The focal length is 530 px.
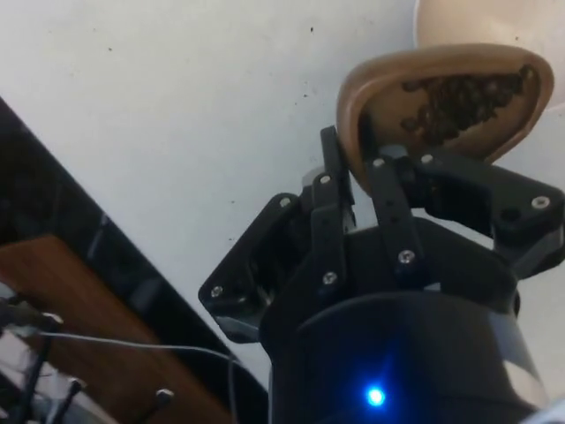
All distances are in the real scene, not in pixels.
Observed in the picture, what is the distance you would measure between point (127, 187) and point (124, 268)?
0.925ft

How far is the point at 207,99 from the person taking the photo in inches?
18.80

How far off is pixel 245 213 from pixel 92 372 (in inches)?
28.69

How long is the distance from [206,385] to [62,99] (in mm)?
628

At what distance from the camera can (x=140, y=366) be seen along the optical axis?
3.314 feet

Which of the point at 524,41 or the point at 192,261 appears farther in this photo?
the point at 192,261

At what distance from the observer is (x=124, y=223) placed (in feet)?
2.135

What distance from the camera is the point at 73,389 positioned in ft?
3.815

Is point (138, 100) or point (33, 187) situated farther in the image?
point (33, 187)

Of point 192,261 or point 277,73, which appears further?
point 192,261

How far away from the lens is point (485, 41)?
1.156 feet

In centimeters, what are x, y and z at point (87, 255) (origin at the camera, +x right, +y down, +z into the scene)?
(-30.5, 5.3, 83.6)

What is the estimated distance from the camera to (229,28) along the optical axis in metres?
0.423

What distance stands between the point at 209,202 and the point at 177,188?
3.8 cm

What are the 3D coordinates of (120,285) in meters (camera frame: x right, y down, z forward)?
(-0.263, 0.103, 0.863)

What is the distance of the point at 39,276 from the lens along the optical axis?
897 mm

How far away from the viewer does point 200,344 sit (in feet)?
2.965

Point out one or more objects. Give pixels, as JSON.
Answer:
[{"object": "cup", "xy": [440, 102]}]
